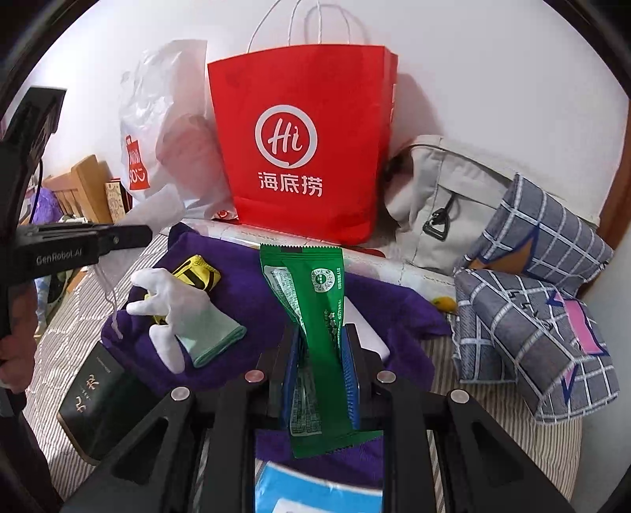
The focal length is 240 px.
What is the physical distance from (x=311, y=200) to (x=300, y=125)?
0.337 ft

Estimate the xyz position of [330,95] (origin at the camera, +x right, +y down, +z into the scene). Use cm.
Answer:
(1.1, -18.5, 21.3)

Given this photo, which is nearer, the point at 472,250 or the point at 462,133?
the point at 472,250

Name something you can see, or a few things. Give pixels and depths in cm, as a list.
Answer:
- green packet (315, 295): 12.6 cm

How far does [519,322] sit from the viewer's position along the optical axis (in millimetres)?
149

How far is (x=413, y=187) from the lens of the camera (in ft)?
0.921

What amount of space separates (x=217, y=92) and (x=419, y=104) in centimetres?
28.5

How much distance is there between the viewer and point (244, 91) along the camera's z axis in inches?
9.09

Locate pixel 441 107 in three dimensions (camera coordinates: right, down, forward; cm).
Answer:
(17.8, -23.8, 26.9)

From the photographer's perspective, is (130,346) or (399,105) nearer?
(130,346)

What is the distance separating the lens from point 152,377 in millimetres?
190

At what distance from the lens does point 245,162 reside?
0.309 m

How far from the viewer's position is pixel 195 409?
0.060 m

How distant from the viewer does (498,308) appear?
175 mm

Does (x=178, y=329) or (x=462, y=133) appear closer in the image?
(x=178, y=329)

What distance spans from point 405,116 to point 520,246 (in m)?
0.245

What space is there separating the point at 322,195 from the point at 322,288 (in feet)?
0.671

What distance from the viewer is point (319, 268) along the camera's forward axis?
136 mm
